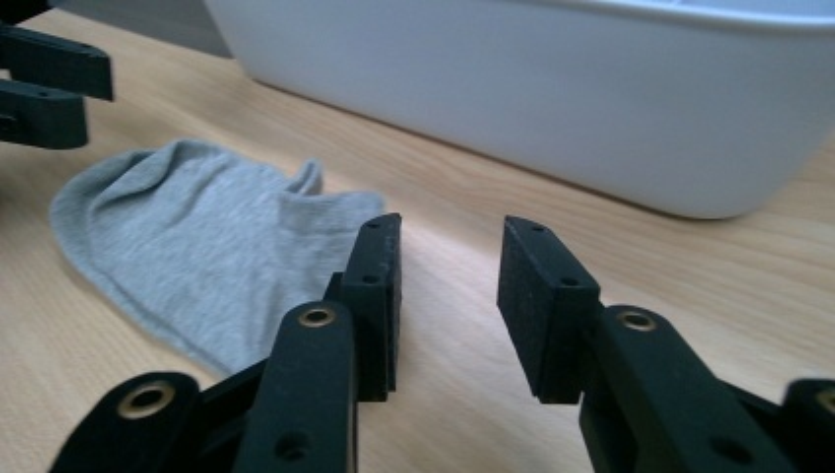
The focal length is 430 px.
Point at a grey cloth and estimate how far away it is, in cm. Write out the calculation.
Position in the image: (207, 241)
Edges: (140, 323), (247, 160)
Apparent span = √((247 - 140)² + (323 - 160)²) = 195 px
Actual span ≈ 8.4 cm
Distance = focal length × actual span / apparent span = 430 × 8.4 / 195 = 18.5 cm
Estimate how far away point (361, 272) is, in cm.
7.5
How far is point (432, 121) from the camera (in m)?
0.200
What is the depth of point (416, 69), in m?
0.182
